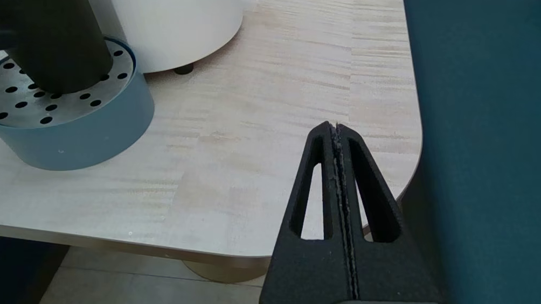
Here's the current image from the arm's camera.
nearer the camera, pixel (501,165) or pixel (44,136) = pixel (44,136)
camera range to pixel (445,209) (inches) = 23.8
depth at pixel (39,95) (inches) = 11.2
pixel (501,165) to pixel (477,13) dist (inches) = 23.9
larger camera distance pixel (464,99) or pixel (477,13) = pixel (477,13)
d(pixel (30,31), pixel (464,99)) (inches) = 31.9
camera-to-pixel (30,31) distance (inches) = 9.4
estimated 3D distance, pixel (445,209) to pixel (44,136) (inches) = 23.9
